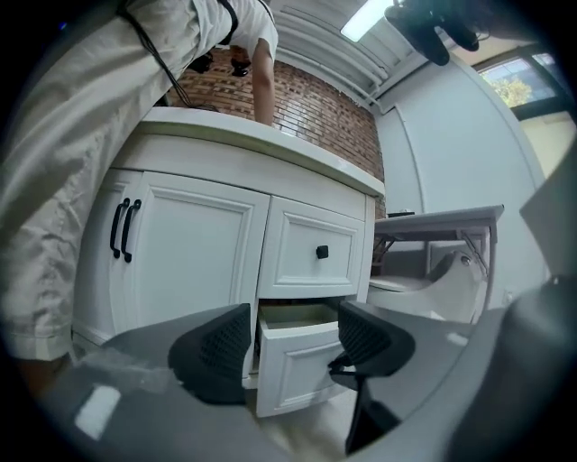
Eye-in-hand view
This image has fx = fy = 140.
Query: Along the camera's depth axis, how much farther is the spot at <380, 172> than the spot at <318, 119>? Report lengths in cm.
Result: The spot at <380, 172> sits 20.3cm further back.
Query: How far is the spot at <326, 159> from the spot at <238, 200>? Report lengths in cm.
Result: approx 22.7cm
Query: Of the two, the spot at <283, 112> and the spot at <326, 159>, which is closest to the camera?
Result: Looks like the spot at <326, 159>.
